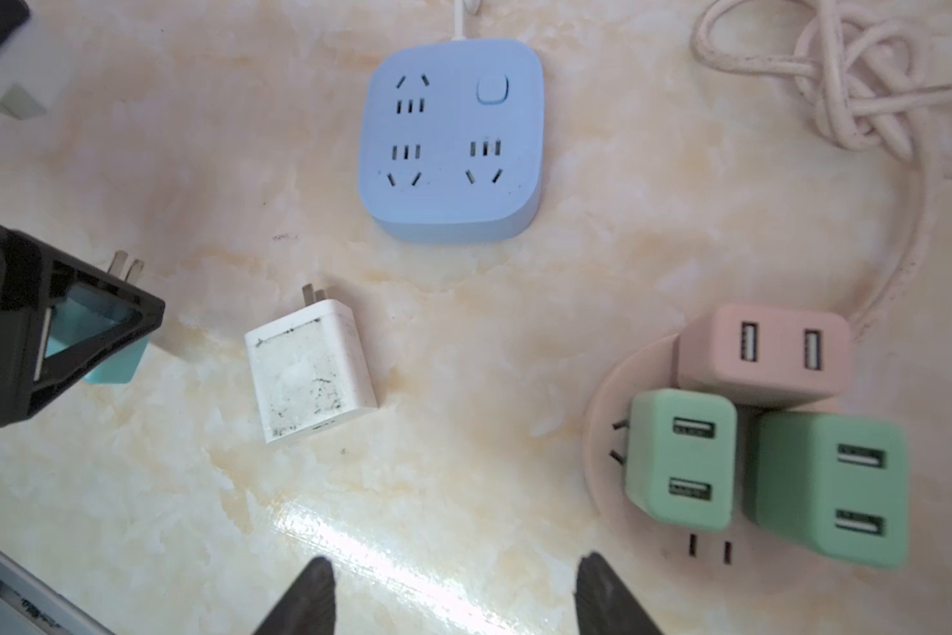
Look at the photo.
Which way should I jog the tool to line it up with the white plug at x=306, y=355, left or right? Left
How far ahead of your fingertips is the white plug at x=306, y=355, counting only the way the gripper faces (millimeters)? 130 millimeters
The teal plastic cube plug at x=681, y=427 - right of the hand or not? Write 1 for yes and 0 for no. 1
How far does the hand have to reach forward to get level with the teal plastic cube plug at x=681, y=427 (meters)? 0.056 meters
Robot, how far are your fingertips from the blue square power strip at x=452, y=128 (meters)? 0.199 meters
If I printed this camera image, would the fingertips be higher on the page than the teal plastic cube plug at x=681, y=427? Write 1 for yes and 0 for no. 0
